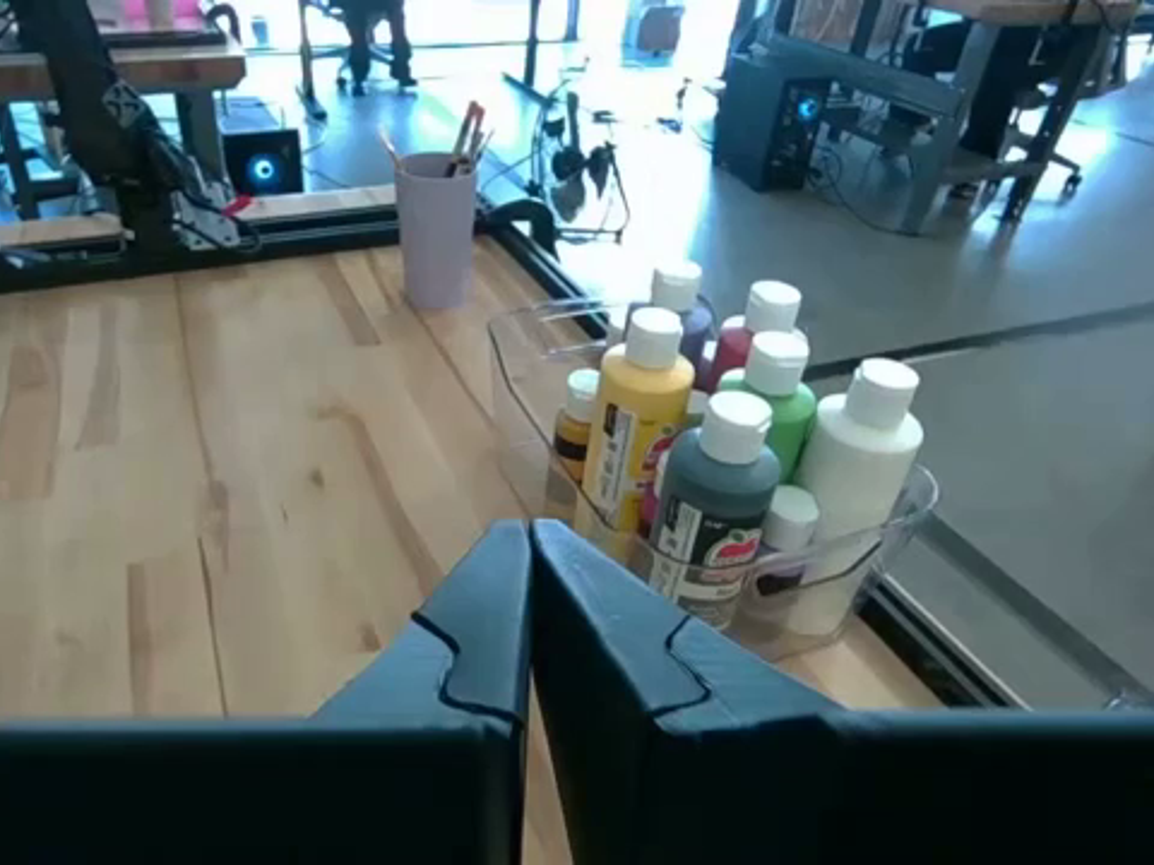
Q: If the robot exchanged the positions of the purple cup and the pink bottle at (772, 303), would the purple cup appear on the right or left of the pink bottle at (772, 303)?
A: Right
Q: Which side edge of the image does the pink bottle at (772, 303) fail to be nearer to than the purple cup, right or left?
A: Left
Q: If a depth image from this camera shows near things brighter, would the carried bottle at (724, 467) appear darker than the purple cup?
A: No
Q: By the rule that equal-sized things look smaller with distance, which of two equal-sized objects at these positions would seem smallest, the purple cup or the carried bottle at (724, 467)?
A: The purple cup
